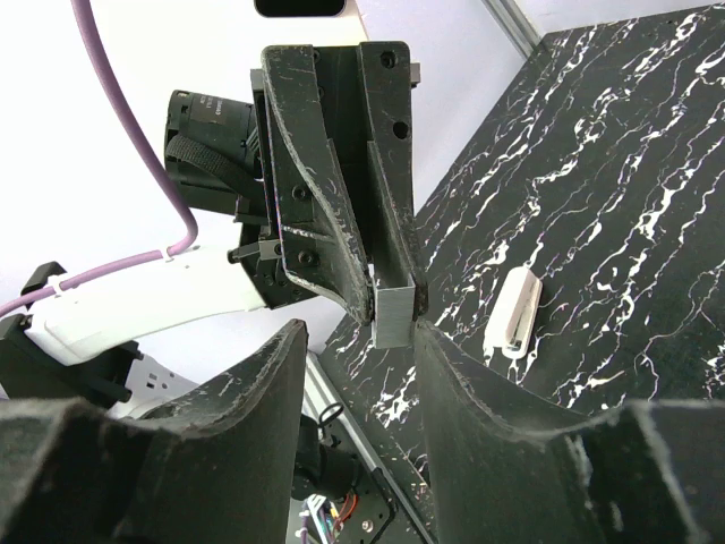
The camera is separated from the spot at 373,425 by 25.2 inches.
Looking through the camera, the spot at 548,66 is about 29.6 inches away.
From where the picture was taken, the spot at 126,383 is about 16.0 inches away.
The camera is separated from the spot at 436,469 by 4.1 inches.
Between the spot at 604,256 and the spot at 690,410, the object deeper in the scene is the spot at 604,256.
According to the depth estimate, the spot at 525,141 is 27.6 inches from the camera.
